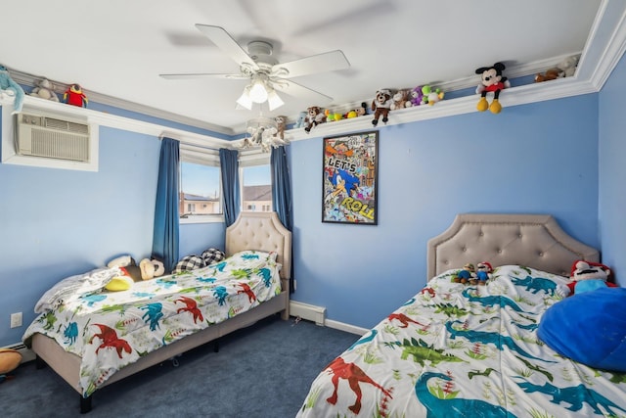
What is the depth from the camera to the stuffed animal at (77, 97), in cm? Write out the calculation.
Edges: (63, 98), (87, 98)
Actual size across the line of sight ≈ 22.8 cm
Size in the image = 87 − 63 = 24 px
Focal length ≈ 290 px
Distance = focal length × actual size ÷ size in the image = 290 × 22.8 ÷ 24 = 275.5 cm
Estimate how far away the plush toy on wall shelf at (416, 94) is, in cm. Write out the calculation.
Edges: (416, 86), (416, 105)
Actual size across the line of sight ≈ 18.4 cm
Size in the image = 105 − 86 = 19 px
Distance = focal length × actual size ÷ size in the image = 290 × 18.4 ÷ 19 = 280.8 cm
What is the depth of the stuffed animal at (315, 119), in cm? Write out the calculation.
Edges: (309, 107), (309, 132)
Actual size across the line of sight ≈ 29.5 cm
Size in the image = 132 − 107 = 25 px
Distance = focal length × actual size ÷ size in the image = 290 × 29.5 ÷ 25 = 342.2 cm
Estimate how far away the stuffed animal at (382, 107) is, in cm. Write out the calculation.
Edges: (385, 88), (385, 124)
Actual size across the line of sight ≈ 34.9 cm
Size in the image = 124 − 88 = 36 px
Distance = focal length × actual size ÷ size in the image = 290 × 34.9 ÷ 36 = 281.1 cm
